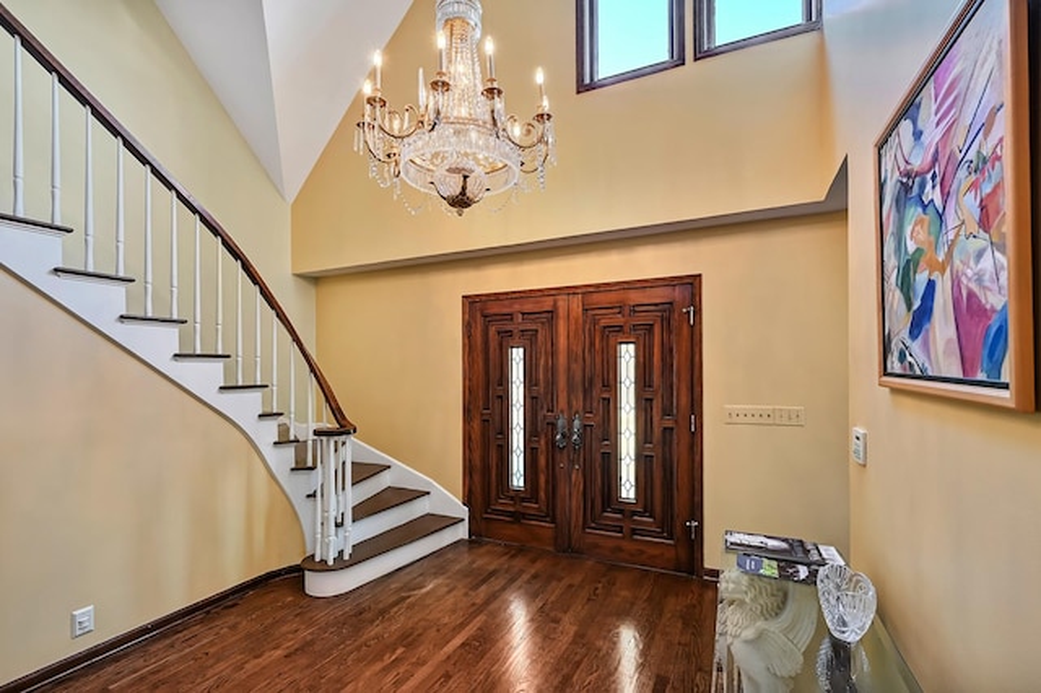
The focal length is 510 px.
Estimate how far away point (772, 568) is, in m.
1.866
